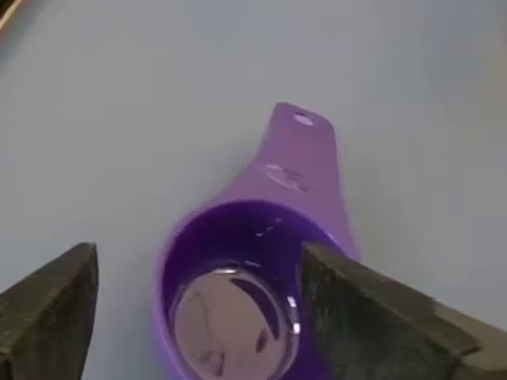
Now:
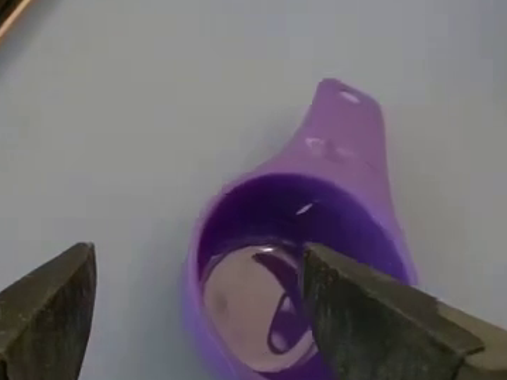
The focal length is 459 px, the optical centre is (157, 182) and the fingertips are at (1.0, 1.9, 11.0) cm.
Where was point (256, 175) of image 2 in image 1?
[218, 203]
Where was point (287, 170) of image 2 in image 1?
[247, 197]
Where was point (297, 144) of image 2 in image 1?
[255, 170]
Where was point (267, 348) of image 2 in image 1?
[233, 371]
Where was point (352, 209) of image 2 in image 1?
[311, 232]
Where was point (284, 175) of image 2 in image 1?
[244, 203]
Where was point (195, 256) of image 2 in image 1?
[160, 286]
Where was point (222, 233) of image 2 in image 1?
[185, 263]
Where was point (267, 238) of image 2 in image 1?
[230, 262]
